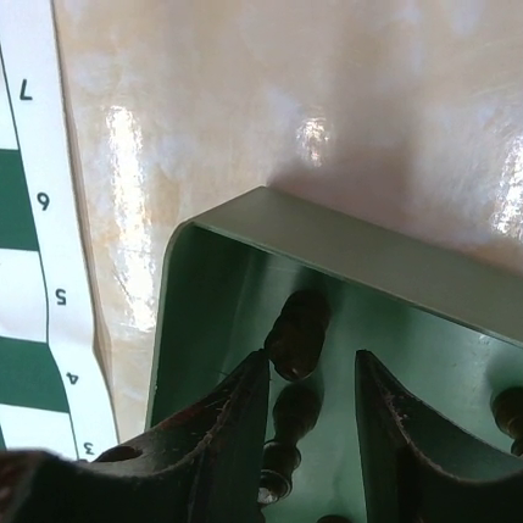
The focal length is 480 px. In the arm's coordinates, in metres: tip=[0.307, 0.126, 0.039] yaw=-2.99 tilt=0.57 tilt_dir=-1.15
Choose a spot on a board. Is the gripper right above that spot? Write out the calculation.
Board: at (20, 380)
Going straight down, the gripper lands at: (312, 361)
Offset right in the picture ~ -0.133 m
Offset up in the picture ~ -0.034 m
Picture right, in the arm's axes = (cos(yaw), sin(yaw)) = (cos(-2.99), sin(-2.99)) = (-0.989, -0.151)
Picture up, in the arm's axes = (-sin(yaw), cos(yaw)) = (0.151, -0.989)
Move = offset right * picture right + offset up * picture up = -0.133 * (-0.989, -0.151) + (-0.034) * (0.151, -0.989) = (0.126, 0.054) m
Target = tip + move = (0.307, 0.126) + (0.126, 0.054) = (0.433, 0.180) m
Length of the move = sqrt(0.126**2 + 0.054**2) = 0.137 m
Lined up (within 0.02 m)? 0.137 >= 0.02, so no
